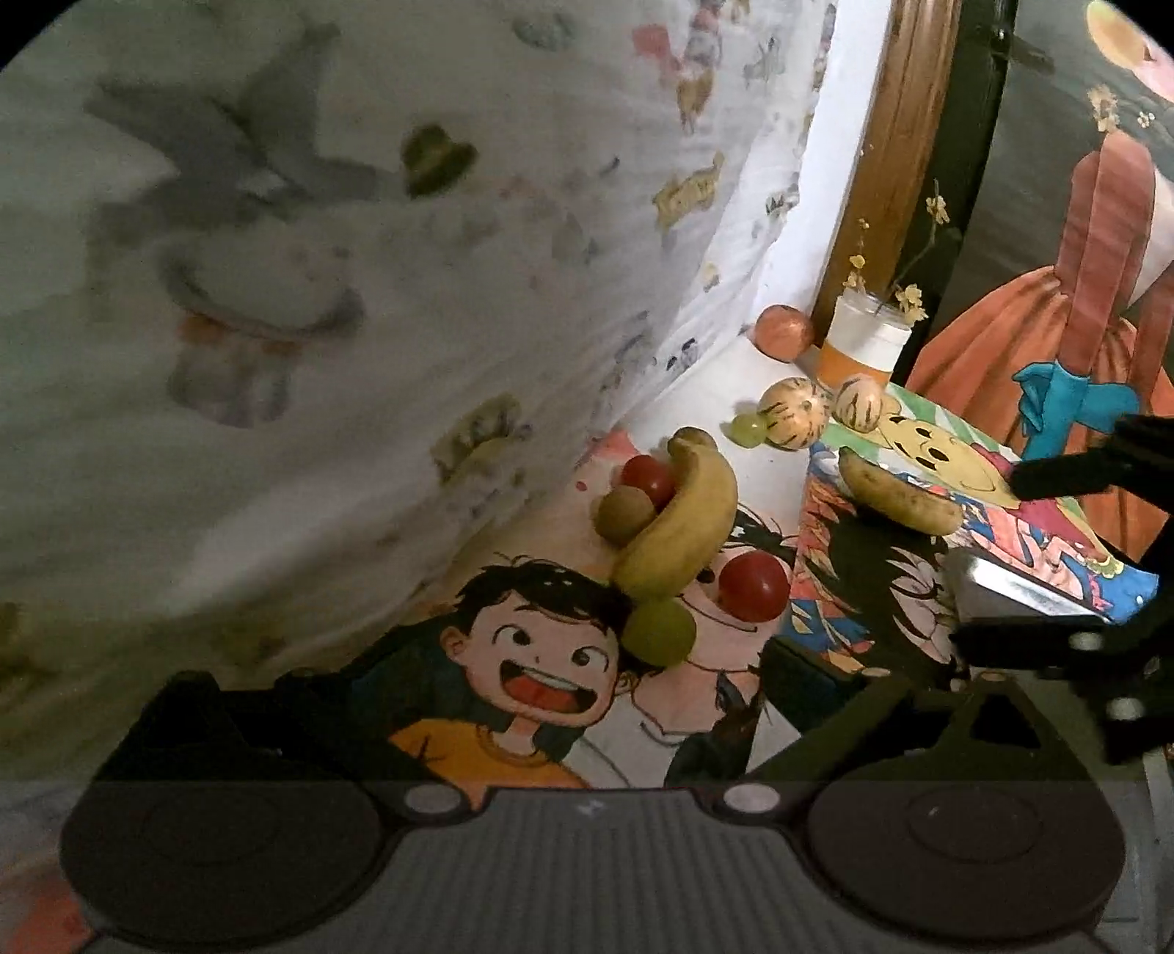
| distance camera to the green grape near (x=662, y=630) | 197 millimetres. |
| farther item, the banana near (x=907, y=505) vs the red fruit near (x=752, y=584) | The banana. |
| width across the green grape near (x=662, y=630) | 27 millimetres. |
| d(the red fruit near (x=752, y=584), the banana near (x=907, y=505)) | 168 millimetres. |
